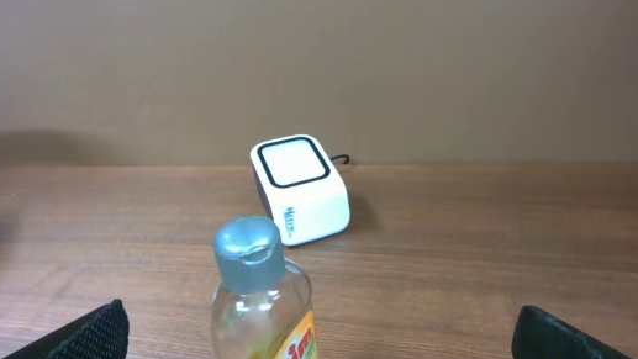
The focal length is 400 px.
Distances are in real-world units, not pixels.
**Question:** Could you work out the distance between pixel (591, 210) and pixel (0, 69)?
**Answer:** 0.928 metres

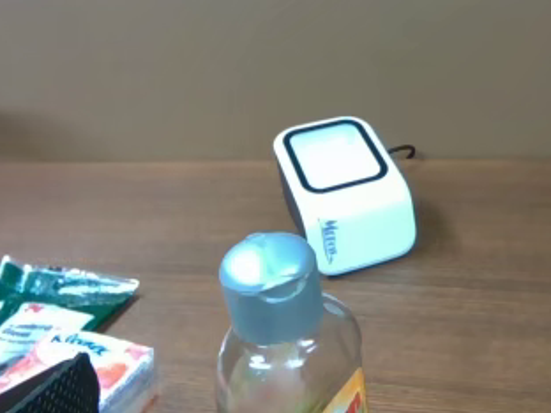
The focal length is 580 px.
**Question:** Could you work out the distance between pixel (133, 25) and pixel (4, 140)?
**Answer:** 0.272 metres

